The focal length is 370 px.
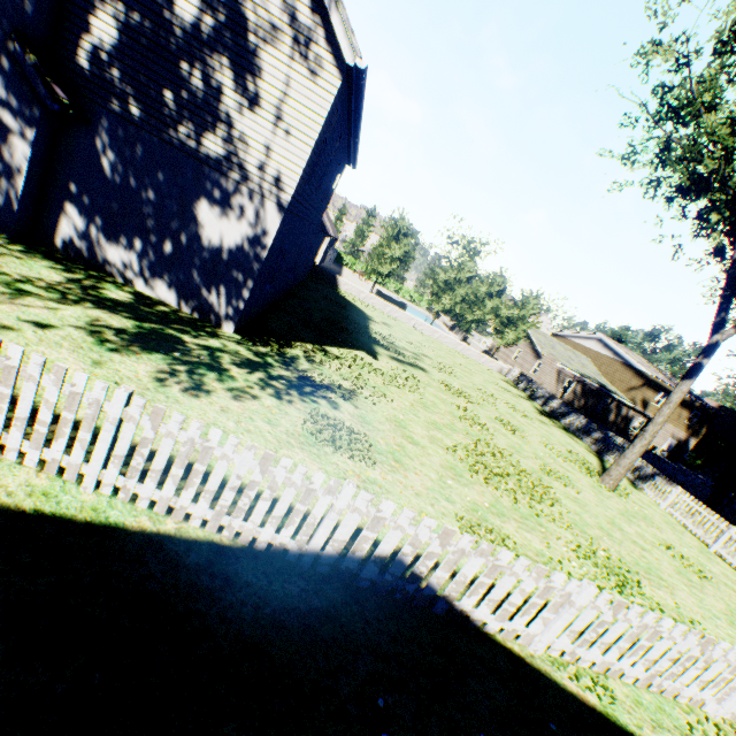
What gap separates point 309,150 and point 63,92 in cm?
515

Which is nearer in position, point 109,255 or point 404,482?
point 404,482

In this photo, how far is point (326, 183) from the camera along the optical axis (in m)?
13.7

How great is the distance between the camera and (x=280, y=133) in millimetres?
8508

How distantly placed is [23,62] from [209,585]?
34.2ft

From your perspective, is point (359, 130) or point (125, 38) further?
point (359, 130)

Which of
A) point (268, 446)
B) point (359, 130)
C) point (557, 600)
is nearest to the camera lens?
point (557, 600)

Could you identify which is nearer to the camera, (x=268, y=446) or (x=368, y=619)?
(x=368, y=619)

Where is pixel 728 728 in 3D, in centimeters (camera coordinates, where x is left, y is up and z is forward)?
(-558, -558, 569)

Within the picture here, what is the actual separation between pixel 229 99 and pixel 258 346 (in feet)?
18.7

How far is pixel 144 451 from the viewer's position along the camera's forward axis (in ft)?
12.4

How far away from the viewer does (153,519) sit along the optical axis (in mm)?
4020

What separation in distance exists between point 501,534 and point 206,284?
9.09m

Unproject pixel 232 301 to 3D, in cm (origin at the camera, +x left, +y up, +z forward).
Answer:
(355, 174, 966)

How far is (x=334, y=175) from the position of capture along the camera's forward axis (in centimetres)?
1518

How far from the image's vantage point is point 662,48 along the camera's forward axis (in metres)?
13.6

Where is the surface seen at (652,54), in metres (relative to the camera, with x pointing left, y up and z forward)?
(-10.60, 11.68, 13.71)

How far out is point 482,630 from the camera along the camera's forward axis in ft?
16.3

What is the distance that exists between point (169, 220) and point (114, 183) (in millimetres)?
1386

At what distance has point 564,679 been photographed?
492 centimetres

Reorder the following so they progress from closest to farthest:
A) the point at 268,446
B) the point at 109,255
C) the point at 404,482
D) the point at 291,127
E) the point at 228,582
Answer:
the point at 228,582 → the point at 268,446 → the point at 404,482 → the point at 291,127 → the point at 109,255

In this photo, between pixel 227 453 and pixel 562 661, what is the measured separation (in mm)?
5429

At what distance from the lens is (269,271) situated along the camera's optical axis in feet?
36.1
